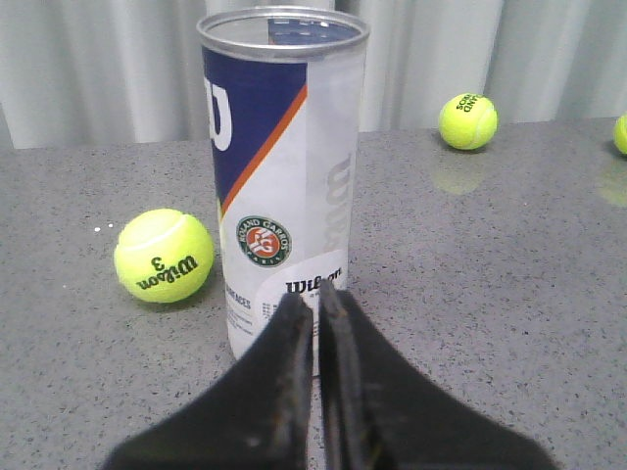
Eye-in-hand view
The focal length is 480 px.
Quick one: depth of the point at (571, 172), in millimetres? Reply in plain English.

The range from the camera to the point at (571, 172) is 554 mm.

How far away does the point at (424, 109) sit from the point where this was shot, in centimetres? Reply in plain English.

The camera sees the point at (424, 109) at a depth of 66.2 cm.

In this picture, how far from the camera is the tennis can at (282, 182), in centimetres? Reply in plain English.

The tennis can at (282, 182) is at a depth of 21.3 cm.

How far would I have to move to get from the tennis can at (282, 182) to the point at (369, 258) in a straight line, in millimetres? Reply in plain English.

A straight line from the tennis can at (282, 182) to the point at (369, 258) would be 214 mm long.

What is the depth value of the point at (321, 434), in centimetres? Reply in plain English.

Looking through the camera, the point at (321, 434) is about 29.4 cm away.

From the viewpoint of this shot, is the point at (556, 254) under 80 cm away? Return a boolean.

true

